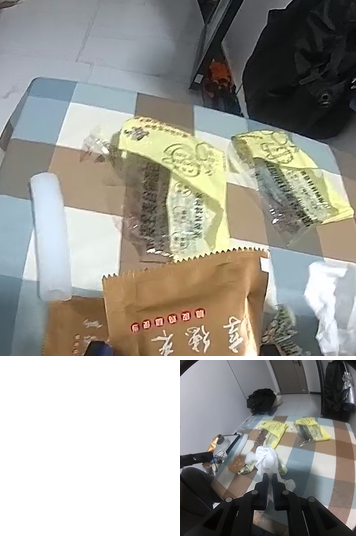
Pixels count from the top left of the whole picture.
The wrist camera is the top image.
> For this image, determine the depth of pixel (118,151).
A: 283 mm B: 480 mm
A
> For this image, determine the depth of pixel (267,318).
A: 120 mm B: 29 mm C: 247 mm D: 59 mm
C
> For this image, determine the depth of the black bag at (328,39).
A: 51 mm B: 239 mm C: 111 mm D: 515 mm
D
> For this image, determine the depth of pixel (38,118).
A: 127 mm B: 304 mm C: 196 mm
B
